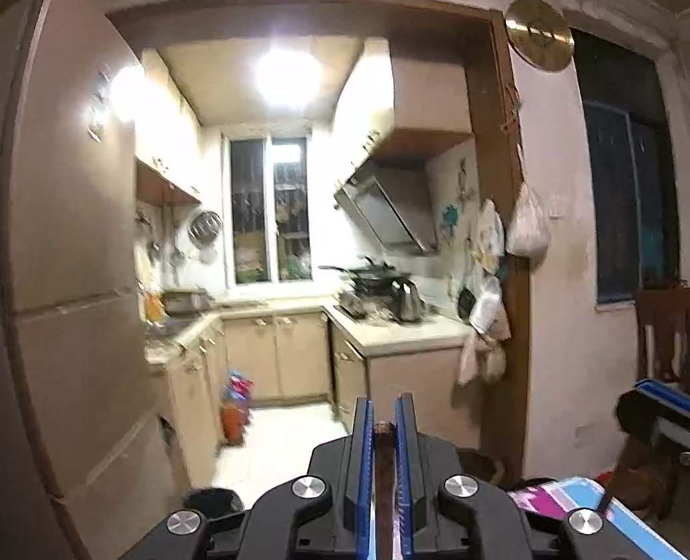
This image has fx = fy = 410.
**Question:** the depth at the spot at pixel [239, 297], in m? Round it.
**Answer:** 3.3

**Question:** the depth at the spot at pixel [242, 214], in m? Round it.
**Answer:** 3.5

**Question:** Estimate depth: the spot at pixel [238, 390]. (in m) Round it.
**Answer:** 2.7

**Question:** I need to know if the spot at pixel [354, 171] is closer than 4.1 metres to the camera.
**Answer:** Yep

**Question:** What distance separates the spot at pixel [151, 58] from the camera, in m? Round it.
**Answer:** 1.7

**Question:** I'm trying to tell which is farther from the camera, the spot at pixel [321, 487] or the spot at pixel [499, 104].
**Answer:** spot at pixel [499, 104]

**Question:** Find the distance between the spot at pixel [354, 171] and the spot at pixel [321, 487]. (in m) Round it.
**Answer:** 2.4

